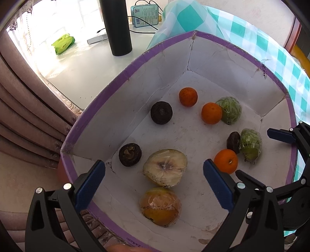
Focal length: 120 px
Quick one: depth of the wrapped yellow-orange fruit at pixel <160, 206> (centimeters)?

That's 12.3 centimeters.

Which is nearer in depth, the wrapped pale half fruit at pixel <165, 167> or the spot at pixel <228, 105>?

The wrapped pale half fruit at pixel <165, 167> is in front.

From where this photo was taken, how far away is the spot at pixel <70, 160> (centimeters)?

9.6 centimeters from the camera.

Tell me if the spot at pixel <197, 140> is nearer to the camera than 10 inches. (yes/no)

yes

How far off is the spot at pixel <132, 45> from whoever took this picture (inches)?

About 13.0 inches.

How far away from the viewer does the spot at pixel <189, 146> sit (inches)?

About 8.1 inches.

